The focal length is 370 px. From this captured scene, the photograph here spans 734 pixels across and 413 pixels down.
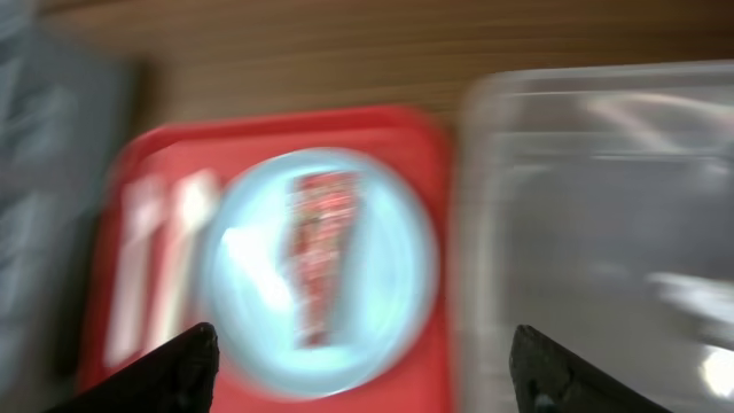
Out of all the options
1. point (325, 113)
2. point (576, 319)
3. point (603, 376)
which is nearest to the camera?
point (603, 376)

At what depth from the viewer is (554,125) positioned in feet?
0.91

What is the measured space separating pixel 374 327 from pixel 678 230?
21.6 centimetres

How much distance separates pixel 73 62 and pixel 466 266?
1.383ft

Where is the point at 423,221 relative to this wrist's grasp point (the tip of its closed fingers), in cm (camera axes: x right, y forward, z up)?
(4.5, 18.5, 2.2)

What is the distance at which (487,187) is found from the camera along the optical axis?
0.912 feet

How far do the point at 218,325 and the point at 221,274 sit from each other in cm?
4.0

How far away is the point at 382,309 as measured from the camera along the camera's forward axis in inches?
10.59

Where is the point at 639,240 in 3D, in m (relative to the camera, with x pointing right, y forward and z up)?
(0.187, 0.250, -0.024)

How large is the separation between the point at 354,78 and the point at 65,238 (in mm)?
302

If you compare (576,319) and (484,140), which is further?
(484,140)

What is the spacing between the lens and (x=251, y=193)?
0.31 meters

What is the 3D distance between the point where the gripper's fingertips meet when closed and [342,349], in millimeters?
190

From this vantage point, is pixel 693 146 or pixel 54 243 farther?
pixel 54 243

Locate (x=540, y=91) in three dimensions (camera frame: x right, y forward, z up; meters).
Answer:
(0.137, 0.287, 0.088)

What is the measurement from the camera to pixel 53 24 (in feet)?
1.36

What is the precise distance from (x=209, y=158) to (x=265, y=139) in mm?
56

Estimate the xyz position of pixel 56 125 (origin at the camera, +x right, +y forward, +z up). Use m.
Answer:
(-0.283, 0.340, 0.073)

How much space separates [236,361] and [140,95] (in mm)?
276

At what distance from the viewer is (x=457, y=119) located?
296 millimetres

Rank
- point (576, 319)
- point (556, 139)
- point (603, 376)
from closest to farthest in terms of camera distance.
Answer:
point (603, 376)
point (576, 319)
point (556, 139)

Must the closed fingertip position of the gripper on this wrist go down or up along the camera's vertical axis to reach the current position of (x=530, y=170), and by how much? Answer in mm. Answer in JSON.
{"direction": "up", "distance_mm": 60}

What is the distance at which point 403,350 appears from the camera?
266mm

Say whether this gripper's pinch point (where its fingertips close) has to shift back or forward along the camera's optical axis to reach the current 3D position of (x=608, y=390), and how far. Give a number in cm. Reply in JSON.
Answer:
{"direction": "back", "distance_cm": 3.3}

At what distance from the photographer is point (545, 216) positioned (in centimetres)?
26.6

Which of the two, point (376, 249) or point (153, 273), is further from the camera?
point (153, 273)

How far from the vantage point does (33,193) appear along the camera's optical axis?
0.32 m
